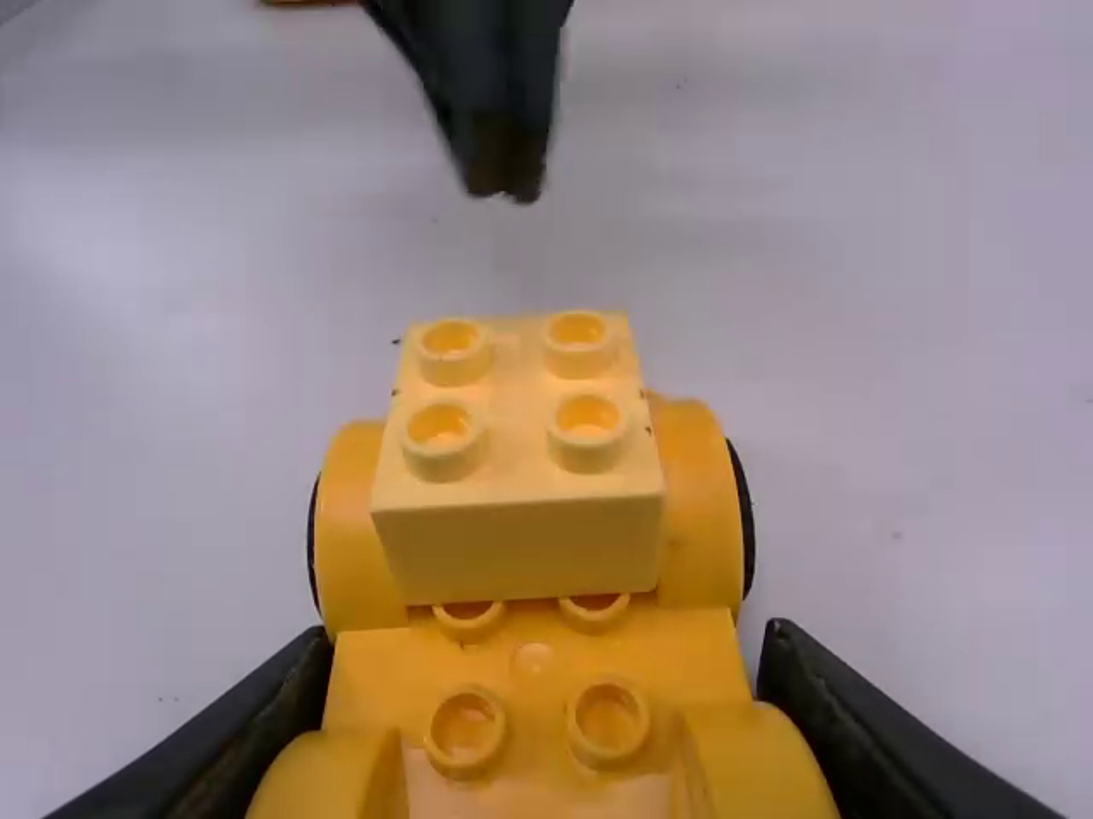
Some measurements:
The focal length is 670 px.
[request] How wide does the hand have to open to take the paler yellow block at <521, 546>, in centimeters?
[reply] 3cm
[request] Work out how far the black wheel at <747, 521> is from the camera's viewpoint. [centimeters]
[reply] 9cm
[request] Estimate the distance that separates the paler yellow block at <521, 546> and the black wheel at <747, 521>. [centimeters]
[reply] 4cm
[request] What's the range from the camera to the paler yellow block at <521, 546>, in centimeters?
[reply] 7cm
